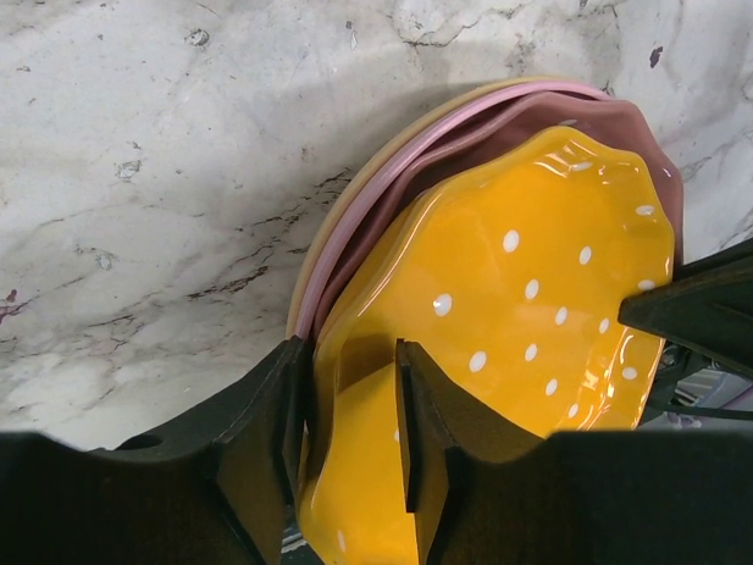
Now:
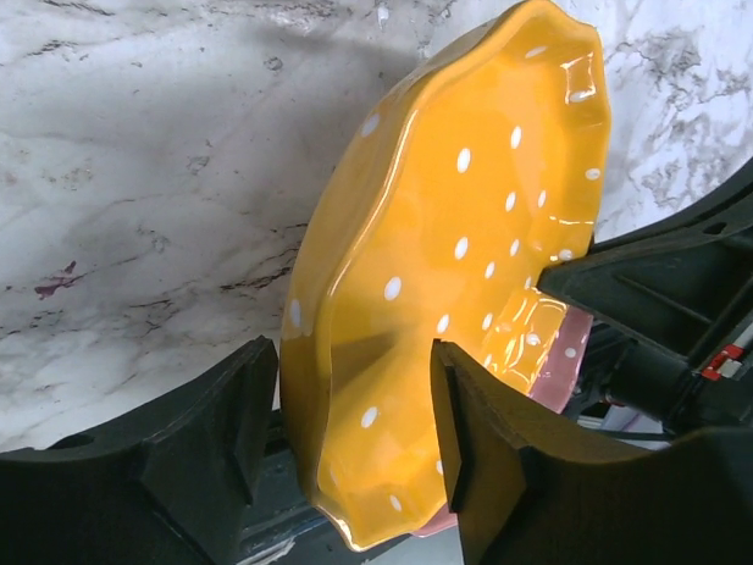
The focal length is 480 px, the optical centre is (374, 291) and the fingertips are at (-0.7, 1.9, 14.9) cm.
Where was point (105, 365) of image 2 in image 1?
[77, 383]
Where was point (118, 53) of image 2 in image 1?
out of view
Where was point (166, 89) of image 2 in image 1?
[68, 92]
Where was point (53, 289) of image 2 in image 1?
out of view
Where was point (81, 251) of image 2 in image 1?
[19, 279]
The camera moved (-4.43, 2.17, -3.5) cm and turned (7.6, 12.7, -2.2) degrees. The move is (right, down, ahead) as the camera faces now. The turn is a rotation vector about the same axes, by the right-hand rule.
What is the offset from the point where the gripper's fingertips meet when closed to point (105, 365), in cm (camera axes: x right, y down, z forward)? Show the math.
Match in image 1: (77, 383)
Lens distortion: small
Without the rotation = (77, 383) rotated by (-7.6, -12.7, 2.2) degrees = (-119, 460)
Shift in x = -119 - 105 = -224 px
Pixels from centre = -119 - 374 = -493 px
Depth = (focal length * move right - pixels from centre * move ahead) / shift = (480 * (-4.43) - (-493) * (-3.5)) / (-224) = (-2126.4 - 1725.5) / (-224) = -3851.9 / (-224) = 17.2 cm
Right of the camera = (x - centre x) * depth / focal length = (105 - 374) * 17.2 / 480 = -9.6 cm
Down from the camera = (y - centre y) * depth / focal length = (365 - 291) * 17.2 / 480 = 2.7 cm
From the fingertips = (right, down, depth) - fingertips = (-9.6, 2.7, 17.2) - (-0.7, 1.9, 14.9) = (-8.9, 0.8, 2.3) cm
Between the fingers? no
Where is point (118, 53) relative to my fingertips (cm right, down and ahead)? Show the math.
Match in image 1: out of view, so can't triangulate
Estimated depth ~ 13.9 cm
Right of the camera = (x - centre x) * depth / focal length = (118 - 374) * 13.9 / 480 = -7.4 cm
Down from the camera = (y - centre y) * depth / focal length = (53 - 291) * 13.9 / 480 = -6.9 cm
From the fingertips = (right, down, depth) - fingertips = (-7.4, -6.9, 13.9) - (-0.7, 1.9, 14.9) = (-6.7, -8.8, -1.0) cm
Between the fingers? no
